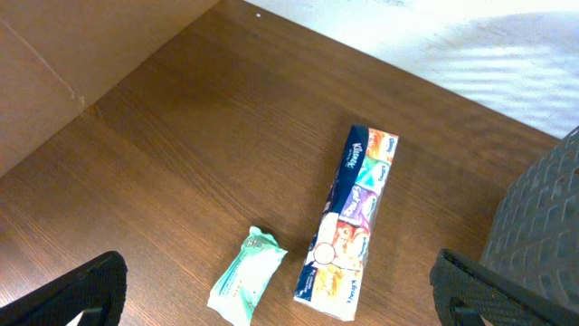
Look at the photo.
<question>Seen from the camera, does reaching the pale green wipes packet seen at [238, 289] from its right put the hand between the long colourful tissue pack seen at [332, 270] and the pale green wipes packet seen at [238, 289]?</question>
<answer>yes</answer>
<question>Sweeping your gaze from the left side of the picture, which of the pale green wipes packet seen at [238, 289] or the long colourful tissue pack seen at [332, 270] would you notice later?</question>
<answer>the long colourful tissue pack</answer>
